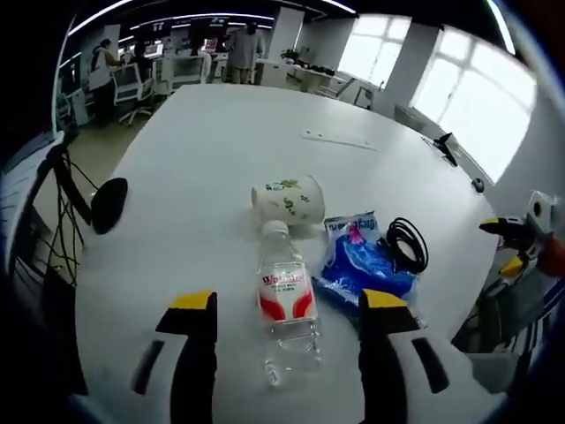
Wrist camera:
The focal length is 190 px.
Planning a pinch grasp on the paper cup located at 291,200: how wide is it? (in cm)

I'd say 5.8 centimetres.

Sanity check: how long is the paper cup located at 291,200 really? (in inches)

About 3.3 inches, I think.

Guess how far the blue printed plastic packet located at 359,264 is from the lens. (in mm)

Depth: 205 millimetres.

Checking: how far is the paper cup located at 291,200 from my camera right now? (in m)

0.223 metres from the camera.

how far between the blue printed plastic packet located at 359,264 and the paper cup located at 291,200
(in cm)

That's roughly 11.2 centimetres.

